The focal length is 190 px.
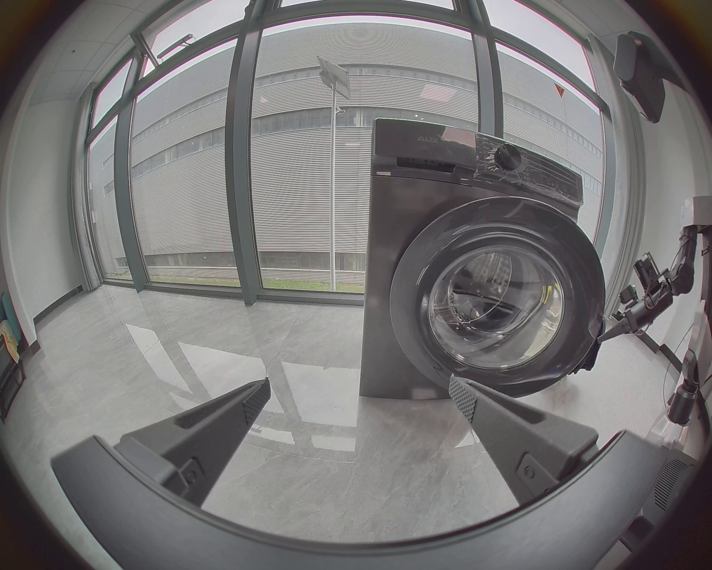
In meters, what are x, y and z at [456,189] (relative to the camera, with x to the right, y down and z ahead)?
(0.206, -0.196, 0.343)

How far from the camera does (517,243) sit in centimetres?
36.3

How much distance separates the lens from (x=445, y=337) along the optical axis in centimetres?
49.9

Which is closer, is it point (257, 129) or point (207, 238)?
point (257, 129)

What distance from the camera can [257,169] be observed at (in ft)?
3.310

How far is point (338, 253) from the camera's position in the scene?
3.980ft

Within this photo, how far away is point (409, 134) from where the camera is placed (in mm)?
308

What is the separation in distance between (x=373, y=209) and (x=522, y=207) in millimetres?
348

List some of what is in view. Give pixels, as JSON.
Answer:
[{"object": "machine", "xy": [475, 274]}]

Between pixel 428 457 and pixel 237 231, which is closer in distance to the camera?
pixel 428 457

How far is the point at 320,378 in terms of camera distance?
73.7 centimetres

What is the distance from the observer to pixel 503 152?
28.8 centimetres

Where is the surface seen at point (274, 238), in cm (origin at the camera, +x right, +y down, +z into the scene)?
(-52.7, -30.1, 119.4)

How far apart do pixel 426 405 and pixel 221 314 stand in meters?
1.270

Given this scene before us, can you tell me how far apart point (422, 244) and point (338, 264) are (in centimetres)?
91.0

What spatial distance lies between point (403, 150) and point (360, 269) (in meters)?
0.943

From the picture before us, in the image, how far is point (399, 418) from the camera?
57.9cm
